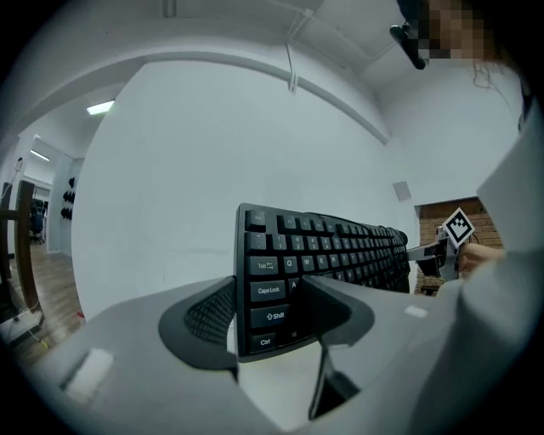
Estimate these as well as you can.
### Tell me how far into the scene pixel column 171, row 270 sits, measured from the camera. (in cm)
Roughly 37 centimetres.

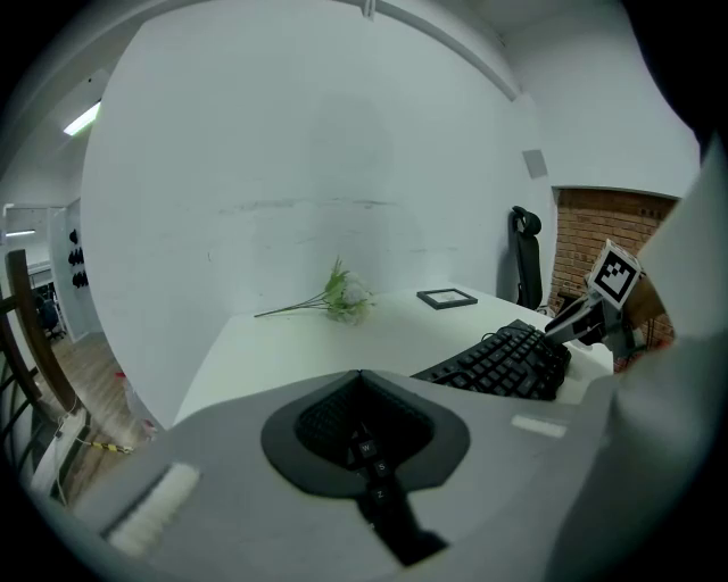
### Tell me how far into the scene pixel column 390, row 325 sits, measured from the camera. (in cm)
Roughly 37 centimetres.

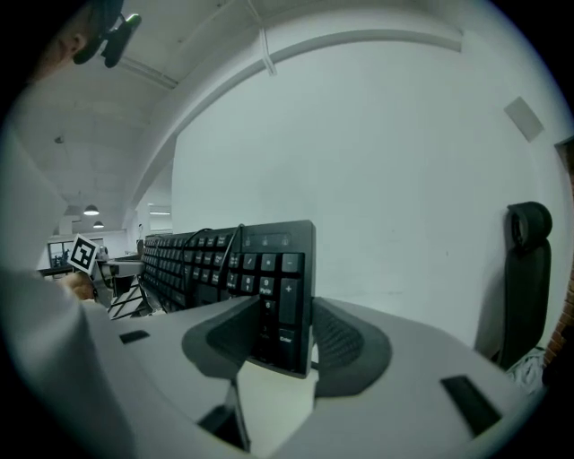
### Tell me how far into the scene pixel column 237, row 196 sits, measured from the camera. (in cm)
Roughly 60 centimetres.

